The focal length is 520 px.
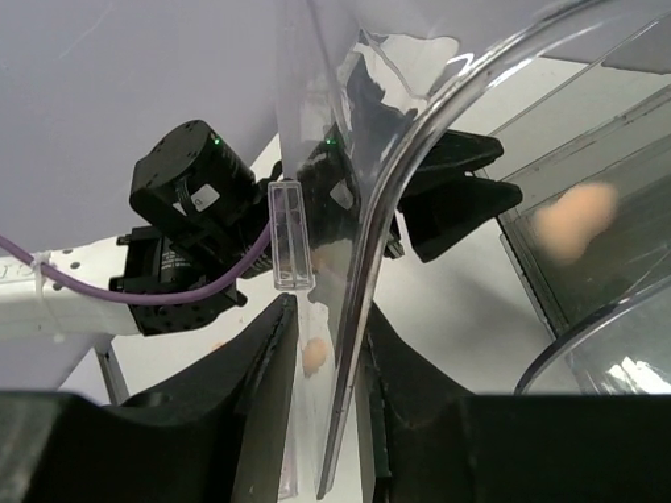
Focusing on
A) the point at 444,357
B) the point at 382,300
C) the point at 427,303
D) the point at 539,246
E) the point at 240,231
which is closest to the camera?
the point at 240,231

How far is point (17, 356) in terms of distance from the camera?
867mm

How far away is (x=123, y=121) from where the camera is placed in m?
0.804

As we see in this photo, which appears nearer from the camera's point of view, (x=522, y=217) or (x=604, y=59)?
(x=522, y=217)

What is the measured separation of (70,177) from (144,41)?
0.236 meters

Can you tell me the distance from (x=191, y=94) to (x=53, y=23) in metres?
0.211

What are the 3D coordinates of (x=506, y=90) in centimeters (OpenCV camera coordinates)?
(20.5, -19.3, 60.8)

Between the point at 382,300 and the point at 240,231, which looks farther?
the point at 382,300

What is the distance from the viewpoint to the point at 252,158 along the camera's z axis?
93.7 cm

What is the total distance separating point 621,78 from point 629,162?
0.344 ft

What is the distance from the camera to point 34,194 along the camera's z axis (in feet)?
2.564

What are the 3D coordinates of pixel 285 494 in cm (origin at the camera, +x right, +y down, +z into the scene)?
(-5.1, 24.8, 52.6)

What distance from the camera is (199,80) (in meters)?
0.839

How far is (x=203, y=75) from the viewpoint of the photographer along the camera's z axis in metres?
0.839

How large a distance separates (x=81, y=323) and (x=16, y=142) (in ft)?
1.615

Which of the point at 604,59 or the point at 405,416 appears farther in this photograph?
the point at 604,59

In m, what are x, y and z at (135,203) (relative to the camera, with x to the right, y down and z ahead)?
(-0.125, -0.030, 0.325)

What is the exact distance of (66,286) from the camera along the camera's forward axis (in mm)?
366

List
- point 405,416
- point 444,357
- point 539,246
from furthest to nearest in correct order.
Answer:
point 444,357
point 539,246
point 405,416

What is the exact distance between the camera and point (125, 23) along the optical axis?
0.753 meters

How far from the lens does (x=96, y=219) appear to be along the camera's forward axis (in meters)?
0.842

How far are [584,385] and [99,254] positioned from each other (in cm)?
38.2

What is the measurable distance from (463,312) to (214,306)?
25.1cm
